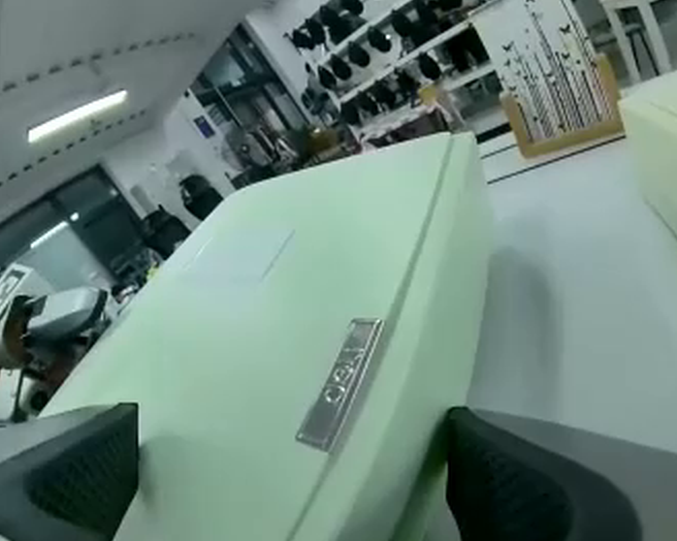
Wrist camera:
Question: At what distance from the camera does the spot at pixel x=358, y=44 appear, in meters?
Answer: Looks like 2.407 meters.

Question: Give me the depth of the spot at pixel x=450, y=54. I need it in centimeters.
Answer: The camera is 234.1 centimeters from the spot at pixel x=450, y=54.

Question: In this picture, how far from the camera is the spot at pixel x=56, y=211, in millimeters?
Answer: Maybe 3308 millimeters.

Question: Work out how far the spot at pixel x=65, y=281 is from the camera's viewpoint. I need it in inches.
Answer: It's roughly 130.3 inches from the lens.

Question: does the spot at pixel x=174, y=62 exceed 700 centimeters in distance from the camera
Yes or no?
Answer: No.

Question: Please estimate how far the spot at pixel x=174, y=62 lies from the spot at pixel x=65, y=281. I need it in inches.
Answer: Looks like 132.6 inches.

